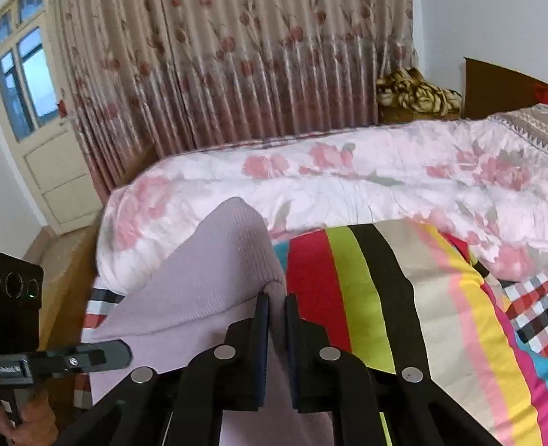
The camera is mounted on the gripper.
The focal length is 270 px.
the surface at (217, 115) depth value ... 1.66 metres.
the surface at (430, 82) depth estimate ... 1.60 metres.
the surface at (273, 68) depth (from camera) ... 1.52 metres.
